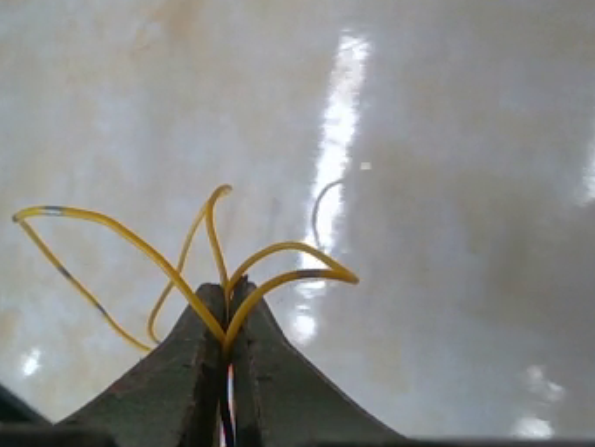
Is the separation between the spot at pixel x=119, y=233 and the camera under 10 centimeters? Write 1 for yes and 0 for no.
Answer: 0
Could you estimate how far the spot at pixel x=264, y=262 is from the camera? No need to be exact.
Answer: approximately 0.21 meters
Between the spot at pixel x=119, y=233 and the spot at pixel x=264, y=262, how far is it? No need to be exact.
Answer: approximately 0.06 meters
